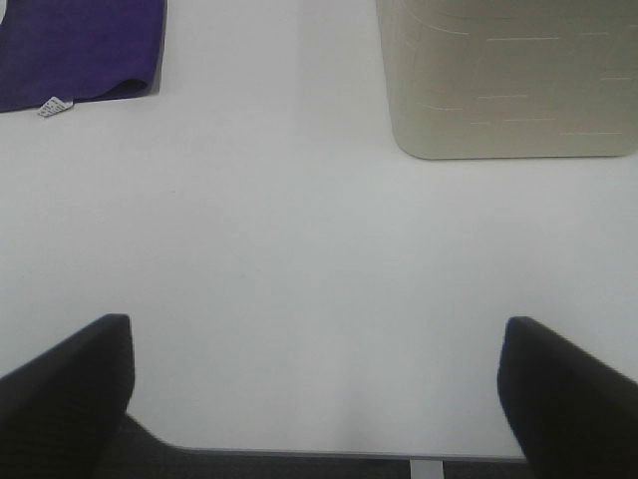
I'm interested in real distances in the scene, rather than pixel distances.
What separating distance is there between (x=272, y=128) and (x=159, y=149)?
99 millimetres

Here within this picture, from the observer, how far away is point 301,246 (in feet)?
1.241

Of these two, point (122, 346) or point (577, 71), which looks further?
point (577, 71)

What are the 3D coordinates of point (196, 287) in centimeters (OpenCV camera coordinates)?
(-8.9, 4.8, 36.2)

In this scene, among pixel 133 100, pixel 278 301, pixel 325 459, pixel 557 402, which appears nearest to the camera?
pixel 557 402

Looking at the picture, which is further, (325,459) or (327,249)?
(327,249)

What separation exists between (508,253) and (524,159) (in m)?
0.094

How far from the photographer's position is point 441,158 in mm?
414

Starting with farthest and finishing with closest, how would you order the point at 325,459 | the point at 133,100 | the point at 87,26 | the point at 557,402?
the point at 87,26, the point at 133,100, the point at 325,459, the point at 557,402

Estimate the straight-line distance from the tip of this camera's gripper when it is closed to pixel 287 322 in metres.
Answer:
0.229

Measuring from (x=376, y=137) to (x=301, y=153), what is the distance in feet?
0.220

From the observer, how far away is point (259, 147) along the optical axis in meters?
0.433

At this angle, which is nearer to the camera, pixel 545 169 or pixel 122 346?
pixel 122 346

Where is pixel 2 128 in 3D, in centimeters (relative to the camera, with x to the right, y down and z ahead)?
(-28.6, -8.5, 45.5)

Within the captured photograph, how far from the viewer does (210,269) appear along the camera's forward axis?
14.56 inches

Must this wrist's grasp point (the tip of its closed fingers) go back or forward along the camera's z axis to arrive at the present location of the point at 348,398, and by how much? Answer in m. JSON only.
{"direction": "forward", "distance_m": 0.197}

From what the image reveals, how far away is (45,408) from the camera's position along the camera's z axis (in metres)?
0.082

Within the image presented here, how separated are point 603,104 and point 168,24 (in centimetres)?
41.6

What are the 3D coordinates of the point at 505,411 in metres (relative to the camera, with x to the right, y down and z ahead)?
(0.044, 0.045, 0.120)

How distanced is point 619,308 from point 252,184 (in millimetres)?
283

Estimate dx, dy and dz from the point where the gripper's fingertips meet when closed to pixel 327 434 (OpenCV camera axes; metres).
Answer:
(0.005, 0.098, 0.186)

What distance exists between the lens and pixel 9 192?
1.362 ft

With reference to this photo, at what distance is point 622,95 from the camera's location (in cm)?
35.1

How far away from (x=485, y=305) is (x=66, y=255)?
0.311m

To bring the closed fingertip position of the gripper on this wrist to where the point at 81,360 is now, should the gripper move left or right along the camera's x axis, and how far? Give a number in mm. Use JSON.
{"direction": "left", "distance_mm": 44}

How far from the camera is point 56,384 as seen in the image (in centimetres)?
8.6

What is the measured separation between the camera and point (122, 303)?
0.358 meters
